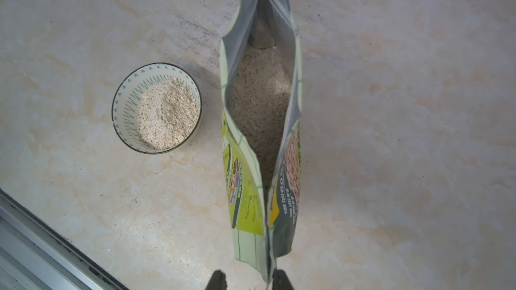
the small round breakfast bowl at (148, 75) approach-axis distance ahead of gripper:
22.9 cm
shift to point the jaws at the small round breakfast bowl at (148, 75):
14.5 cm left, then 5.7 cm up
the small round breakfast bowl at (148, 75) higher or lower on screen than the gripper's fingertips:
higher
